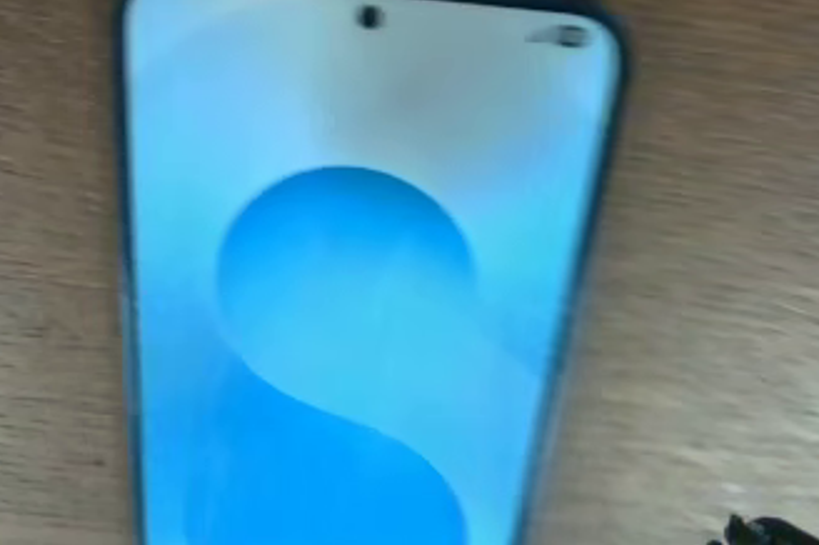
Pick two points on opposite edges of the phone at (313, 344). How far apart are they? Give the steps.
Physical size: about 7.4 cm
Edge pixels: (124, 327), (557, 366)
Size in pixels = sqrt((557 - 124)^2 + (366 - 327)^2) = 435 px
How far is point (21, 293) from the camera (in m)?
0.148
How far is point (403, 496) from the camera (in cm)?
15.1
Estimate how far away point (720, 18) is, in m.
0.120
